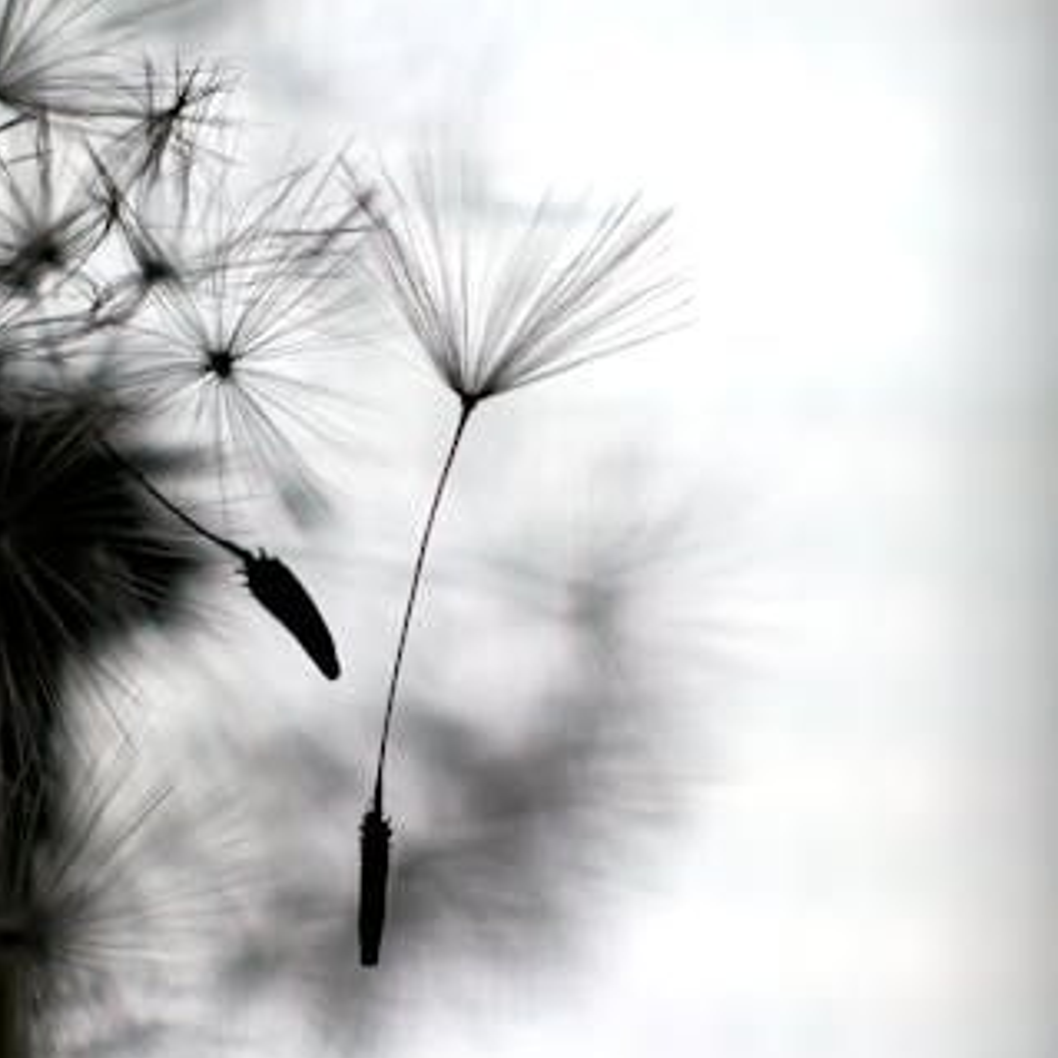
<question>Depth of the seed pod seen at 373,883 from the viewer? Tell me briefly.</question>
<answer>I'd estimate 5.9 cm.</answer>
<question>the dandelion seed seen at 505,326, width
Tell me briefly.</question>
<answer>Probably around 0.6 cm.</answer>
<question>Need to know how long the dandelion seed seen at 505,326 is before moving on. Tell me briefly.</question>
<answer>Approximately 1.7 cm.</answer>
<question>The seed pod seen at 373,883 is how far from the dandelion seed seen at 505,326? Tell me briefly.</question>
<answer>Estimated: 1.2 cm.</answer>
